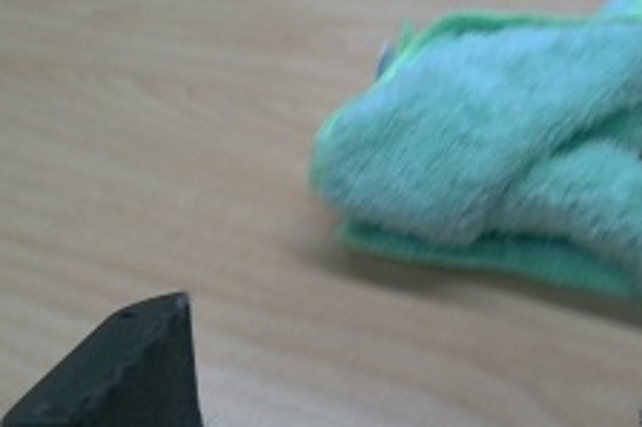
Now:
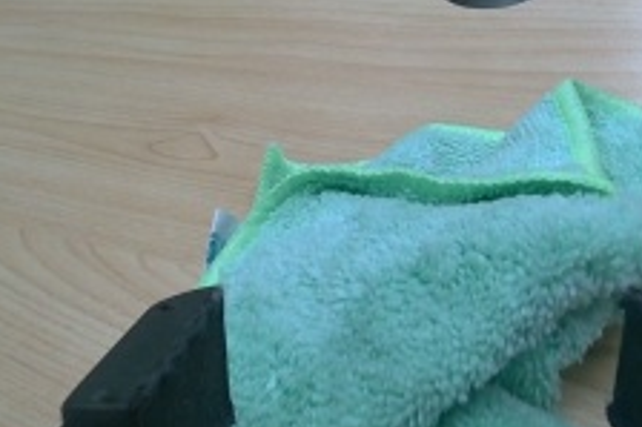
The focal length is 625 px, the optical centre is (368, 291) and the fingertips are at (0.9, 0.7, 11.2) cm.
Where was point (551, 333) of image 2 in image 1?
out of view
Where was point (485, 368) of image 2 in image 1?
[605, 103]
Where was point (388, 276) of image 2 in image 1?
[533, 54]
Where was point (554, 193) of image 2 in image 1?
[637, 24]
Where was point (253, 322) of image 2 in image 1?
[440, 80]
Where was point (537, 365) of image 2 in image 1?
[630, 130]
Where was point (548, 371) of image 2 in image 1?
[636, 140]
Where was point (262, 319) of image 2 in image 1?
[447, 78]
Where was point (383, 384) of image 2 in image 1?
[536, 111]
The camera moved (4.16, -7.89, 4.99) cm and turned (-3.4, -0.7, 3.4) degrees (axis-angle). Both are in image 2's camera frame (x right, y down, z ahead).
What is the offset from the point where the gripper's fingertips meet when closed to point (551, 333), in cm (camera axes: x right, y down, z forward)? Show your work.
Same point in image 1: out of view, so can't triangulate
Depth ≈ 11.6 cm
Right of the camera = (x - centre x) × depth / focal length = (551 - 368) × 11.6 / 625 = 3.4 cm
Down from the camera = (y - centre y) × depth / focal length = (333 - 291) × 11.6 / 625 = 0.8 cm
From the fingertips = (right, down, depth) - fingertips = (3.4, 0.8, 11.6) - (0.9, 0.7, 11.2) = (2.5, 0.1, 0.4) cm
If I closed now, would that point be between the fingertips? maybe
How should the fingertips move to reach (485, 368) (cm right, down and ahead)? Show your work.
Same point in image 1: (605, 103)
Lens distortion: small
With the camera's turn undone = (605, 103) rotated by (3.4, 0.7, -3.4) degrees = (606, 46)
Shift in y = 46 - 368 = -322 px
Pixels from centre = 46 - 291 = -245 px
Depth = (focal length × move down - pixels from centre × move ahead) / shift = (625 × (-7.89) - (-245) × 4.99) / (-322) = (-4931.25 - (-1222.55)) / (-322) = -3708.7 / (-322) = 11.5 cm
Right of the camera = (x - centre x) × depth / focal length = (485 - 368) × 11.5 / 625 = 2.2 cm
Down from the camera = (y - centre y) × depth / focal length = (368 - 291) × 11.5 / 625 = 1.4 cm
From the fingertips = (right, down, depth) - fingertips = (2.2, 1.4, 11.5) - (0.9, 0.7, 11.2) = (1.3, 0.7, 0.3) cm
If I closed now, would that point be between the fingertips? yes
